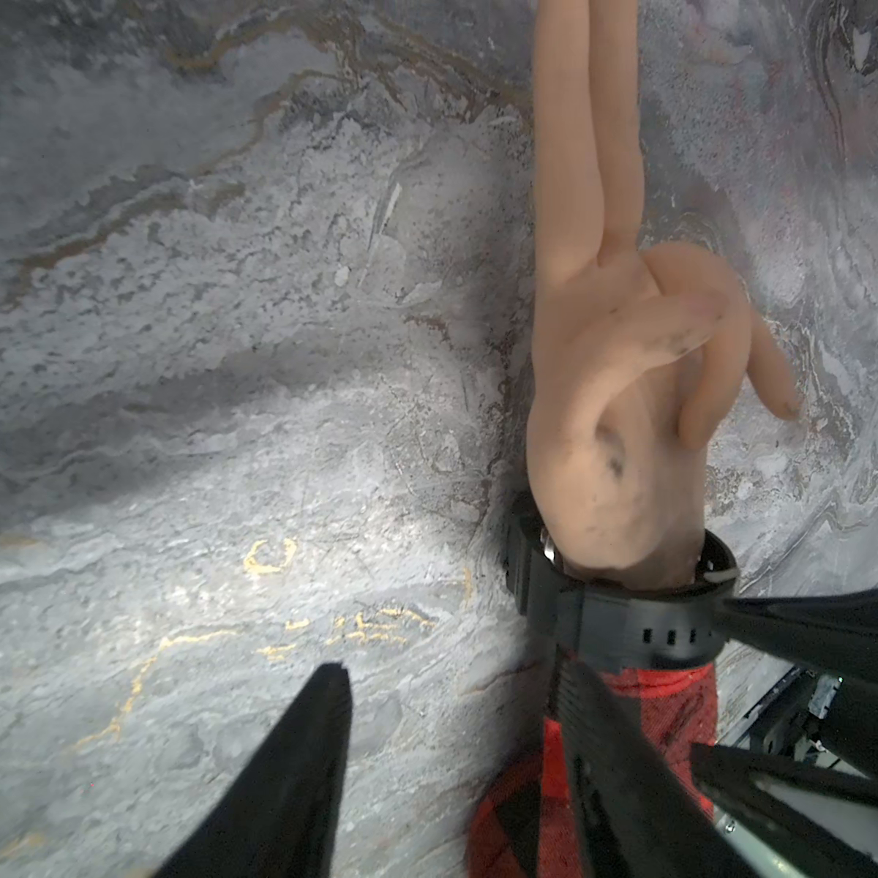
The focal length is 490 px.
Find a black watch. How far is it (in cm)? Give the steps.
Pixel: (622, 629)
Endpoints: (507, 570), (713, 613)
Size in the image = √((713 − 507)² + (613 − 570)²) = 210 px
Physical size ≈ 6.8 cm
Depth = focal length × physical size / size in the image = 490 × 6.8 / 210 = 15.9 cm
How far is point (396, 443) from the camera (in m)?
0.157
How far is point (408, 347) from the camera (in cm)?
15.3
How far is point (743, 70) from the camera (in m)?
0.214
